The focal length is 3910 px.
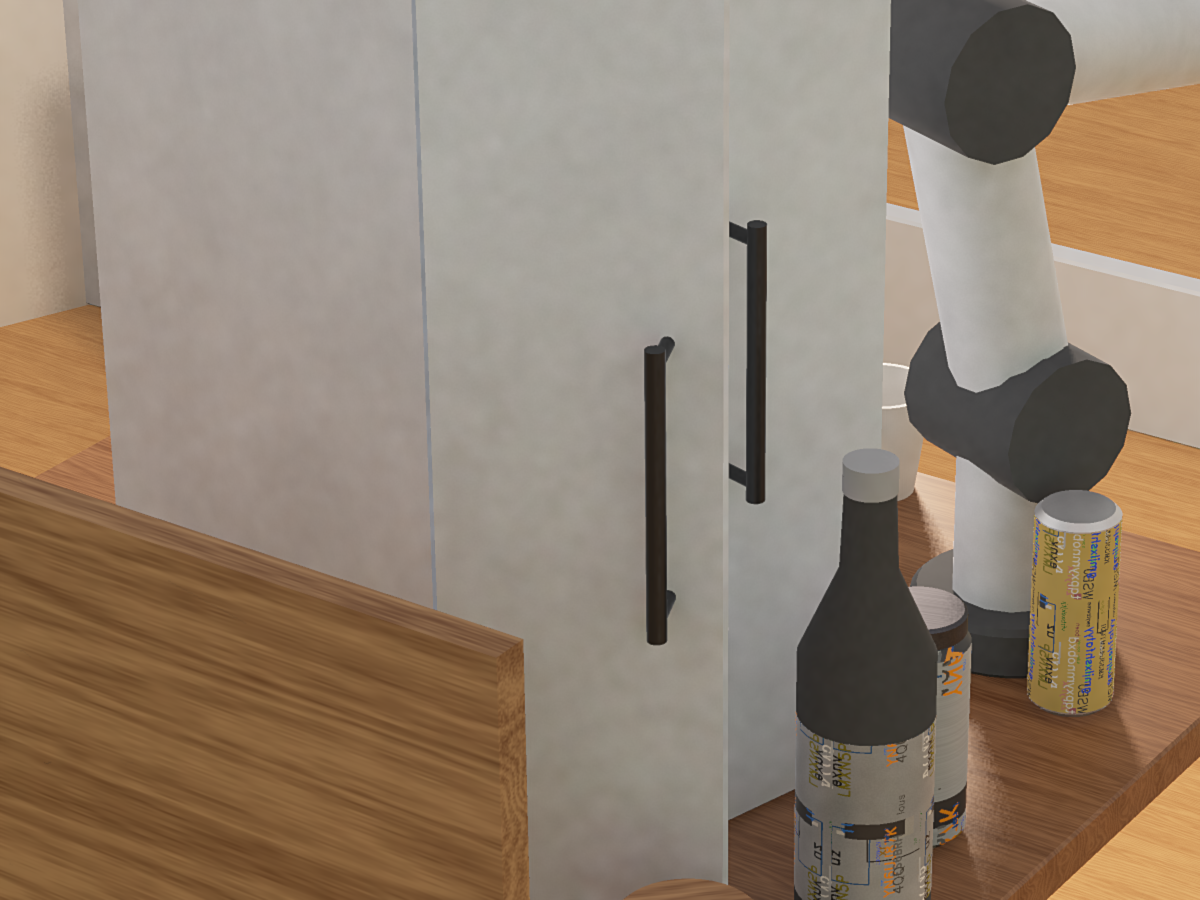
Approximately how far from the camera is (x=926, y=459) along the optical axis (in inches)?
186.00

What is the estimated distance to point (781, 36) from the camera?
210.8 cm

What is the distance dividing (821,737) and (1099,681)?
356 millimetres

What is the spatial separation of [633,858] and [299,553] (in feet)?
0.840

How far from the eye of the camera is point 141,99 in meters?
2.175

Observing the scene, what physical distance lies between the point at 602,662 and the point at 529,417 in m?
0.146

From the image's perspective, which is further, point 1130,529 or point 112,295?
point 1130,529

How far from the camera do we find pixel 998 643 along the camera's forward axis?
7.993 feet

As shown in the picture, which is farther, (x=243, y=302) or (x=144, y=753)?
(x=243, y=302)

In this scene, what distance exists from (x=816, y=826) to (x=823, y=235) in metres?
0.330

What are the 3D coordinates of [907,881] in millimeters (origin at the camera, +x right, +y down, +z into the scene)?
(168, 235, 2130)

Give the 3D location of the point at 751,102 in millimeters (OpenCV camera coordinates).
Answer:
(82, -188, 2110)

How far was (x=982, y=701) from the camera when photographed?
2.425m

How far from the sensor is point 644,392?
6.453 ft

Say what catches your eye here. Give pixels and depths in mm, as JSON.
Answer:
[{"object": "bottle", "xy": [865, 712], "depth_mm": 2075}]

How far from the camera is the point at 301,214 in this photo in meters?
2.084

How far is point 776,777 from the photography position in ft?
7.591

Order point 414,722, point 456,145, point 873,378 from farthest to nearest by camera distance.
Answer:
point 873,378, point 456,145, point 414,722
